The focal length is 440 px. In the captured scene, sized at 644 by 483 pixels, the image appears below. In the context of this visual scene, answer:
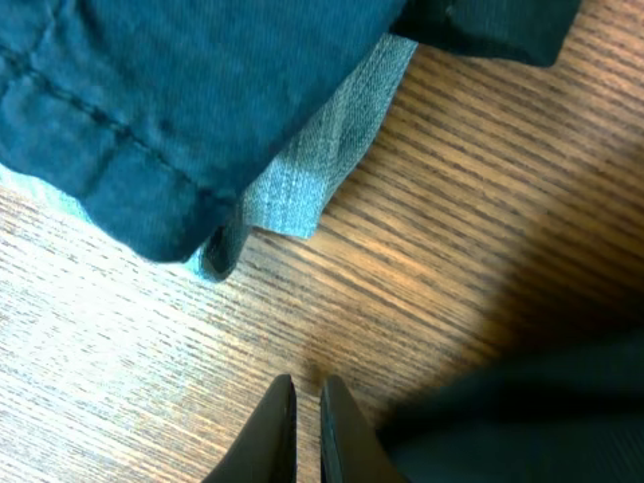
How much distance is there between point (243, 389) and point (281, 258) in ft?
0.12

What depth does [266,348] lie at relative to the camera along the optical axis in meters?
0.10

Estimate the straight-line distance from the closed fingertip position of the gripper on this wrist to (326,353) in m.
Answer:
0.01

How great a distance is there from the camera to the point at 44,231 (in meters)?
0.10

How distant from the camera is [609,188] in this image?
85 mm

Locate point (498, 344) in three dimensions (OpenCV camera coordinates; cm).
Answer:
(3.8, 2.2, 9.5)

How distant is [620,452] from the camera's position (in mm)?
94

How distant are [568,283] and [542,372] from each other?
2.1 centimetres

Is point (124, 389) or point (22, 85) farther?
point (124, 389)

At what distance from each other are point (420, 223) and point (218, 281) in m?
0.04

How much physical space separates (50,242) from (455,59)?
100mm

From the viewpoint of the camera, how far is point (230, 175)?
0.158 feet

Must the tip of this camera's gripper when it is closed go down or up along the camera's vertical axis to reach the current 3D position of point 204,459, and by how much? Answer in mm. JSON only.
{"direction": "down", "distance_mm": 24}

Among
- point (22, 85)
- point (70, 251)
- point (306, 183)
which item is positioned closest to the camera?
point (22, 85)

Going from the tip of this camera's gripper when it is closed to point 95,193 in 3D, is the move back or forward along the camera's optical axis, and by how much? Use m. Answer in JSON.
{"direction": "back", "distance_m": 0.050}

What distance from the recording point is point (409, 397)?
3.99 inches

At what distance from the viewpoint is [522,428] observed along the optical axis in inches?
3.87

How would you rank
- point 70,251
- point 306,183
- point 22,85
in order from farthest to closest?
point 70,251 → point 306,183 → point 22,85

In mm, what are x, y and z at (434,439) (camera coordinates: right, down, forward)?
(26, 47, 102)

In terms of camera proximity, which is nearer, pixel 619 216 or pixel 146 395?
pixel 619 216

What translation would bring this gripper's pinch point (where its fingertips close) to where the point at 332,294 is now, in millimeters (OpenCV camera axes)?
(5, -22, 3)

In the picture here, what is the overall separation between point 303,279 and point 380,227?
2.1 cm

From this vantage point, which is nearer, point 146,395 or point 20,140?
point 20,140

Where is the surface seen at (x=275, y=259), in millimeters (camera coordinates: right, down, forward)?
(-10, 4, 98)

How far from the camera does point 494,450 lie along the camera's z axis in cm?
10.0

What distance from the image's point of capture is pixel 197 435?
112 mm
